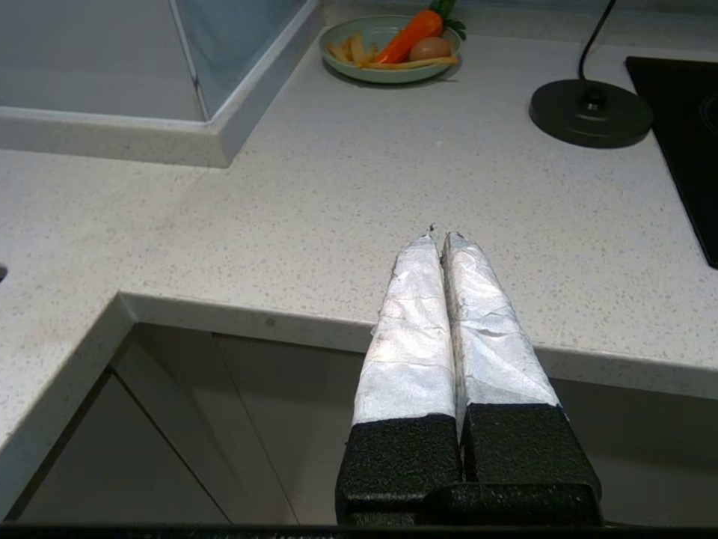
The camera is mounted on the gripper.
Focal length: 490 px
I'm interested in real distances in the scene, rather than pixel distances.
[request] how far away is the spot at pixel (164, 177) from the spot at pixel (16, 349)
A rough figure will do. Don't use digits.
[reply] Eight inches
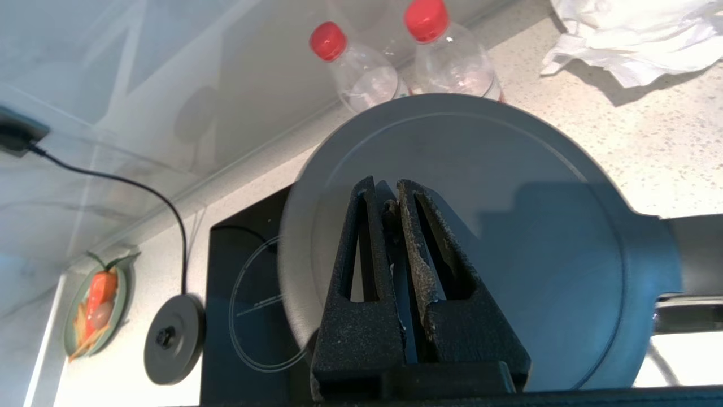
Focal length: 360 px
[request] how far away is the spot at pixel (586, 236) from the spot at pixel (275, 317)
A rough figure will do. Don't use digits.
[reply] Seventeen inches
